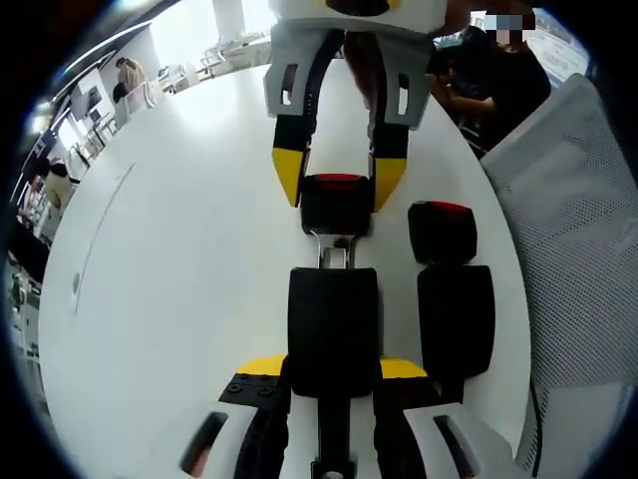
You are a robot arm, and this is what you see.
(1) Identify the one closer to the camera: point (206,287) or point (192,187).
Solution: point (206,287)
(2) I'd like to know which is nearer the camera: point (455,132) or point (162,365).
Solution: point (162,365)
(3) Depth to point (247,329), please.
Solution: approximately 130 mm
(4) Estimate how far from the lens point (374,179) is.
Solution: approximately 131 mm
(5) quick q: point (372,240) under 290 mm from the cam?
Solution: yes
